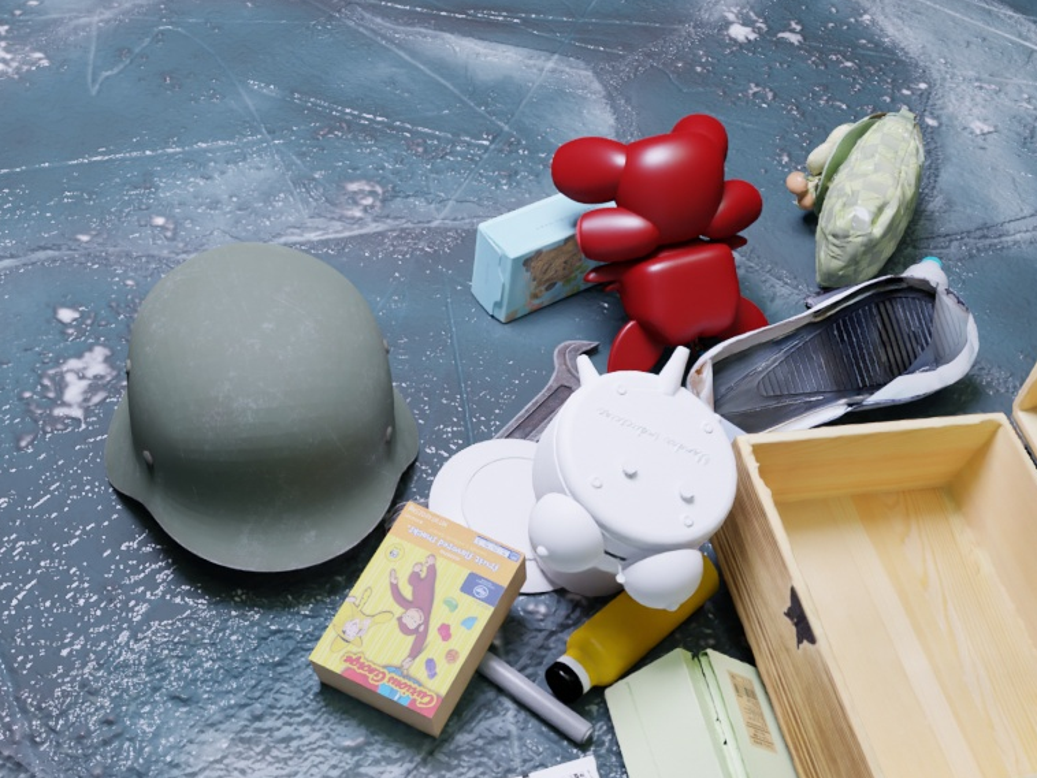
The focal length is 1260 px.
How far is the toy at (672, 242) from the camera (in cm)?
101.9
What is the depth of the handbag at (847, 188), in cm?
116.4
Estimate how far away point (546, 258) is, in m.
1.058
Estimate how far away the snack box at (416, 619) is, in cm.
82.4
